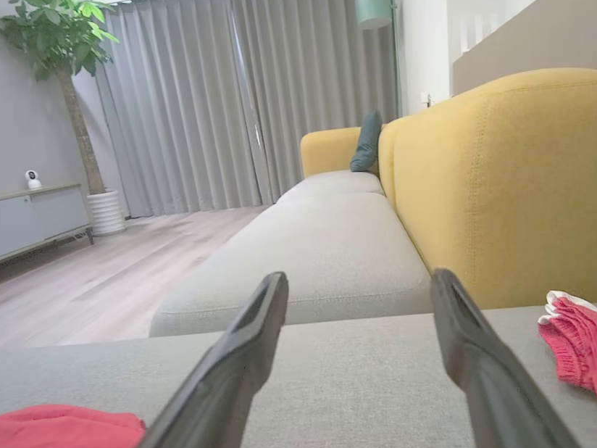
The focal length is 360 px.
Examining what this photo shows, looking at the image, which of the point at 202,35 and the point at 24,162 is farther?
the point at 202,35

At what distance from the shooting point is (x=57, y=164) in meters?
3.30

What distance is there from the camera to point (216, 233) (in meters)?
2.95

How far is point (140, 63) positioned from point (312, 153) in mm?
2167

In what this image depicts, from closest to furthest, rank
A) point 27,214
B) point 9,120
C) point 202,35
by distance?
point 27,214 → point 9,120 → point 202,35

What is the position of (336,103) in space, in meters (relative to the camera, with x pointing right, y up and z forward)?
(0.394, 1.220, 3.713)

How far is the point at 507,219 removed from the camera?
1.622 feet

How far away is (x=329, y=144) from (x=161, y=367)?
8.502 feet

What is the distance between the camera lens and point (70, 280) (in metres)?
2.27

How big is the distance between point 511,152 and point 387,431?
417mm

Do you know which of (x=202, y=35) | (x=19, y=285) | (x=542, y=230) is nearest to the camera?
(x=542, y=230)

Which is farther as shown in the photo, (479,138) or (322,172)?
(322,172)

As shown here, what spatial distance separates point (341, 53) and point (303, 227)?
10.035ft

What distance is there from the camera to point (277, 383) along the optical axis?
34.0 cm

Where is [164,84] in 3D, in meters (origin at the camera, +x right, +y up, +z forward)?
(-1.313, 1.385, 3.915)

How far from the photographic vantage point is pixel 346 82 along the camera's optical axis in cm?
364.5

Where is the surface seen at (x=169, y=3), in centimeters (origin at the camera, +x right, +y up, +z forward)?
(-120.1, 208.9, 373.6)

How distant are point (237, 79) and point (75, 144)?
1578 millimetres

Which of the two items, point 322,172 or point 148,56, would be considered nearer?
point 322,172

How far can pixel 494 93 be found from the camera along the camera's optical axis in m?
0.51

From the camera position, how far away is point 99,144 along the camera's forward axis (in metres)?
3.92

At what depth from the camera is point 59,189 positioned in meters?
2.94

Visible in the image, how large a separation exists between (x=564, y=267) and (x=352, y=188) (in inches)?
53.83
